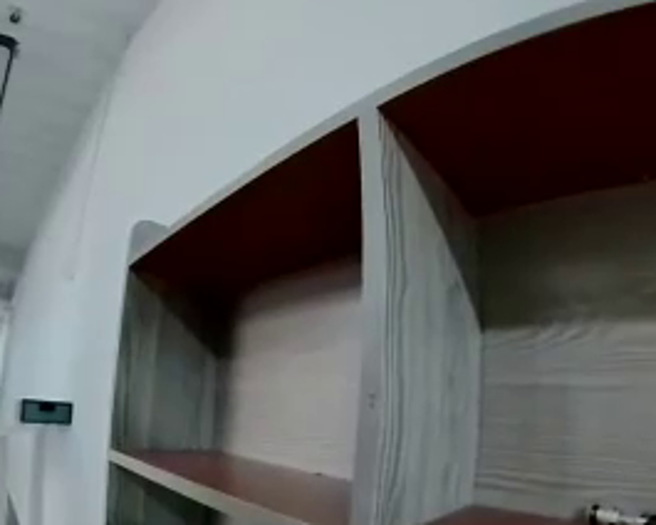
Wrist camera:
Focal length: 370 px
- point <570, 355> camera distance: 248 millimeters
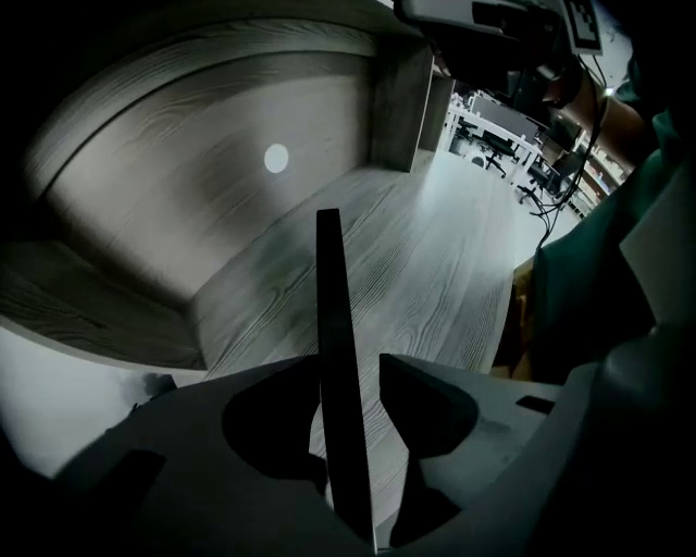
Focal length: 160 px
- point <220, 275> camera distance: 312 millimeters
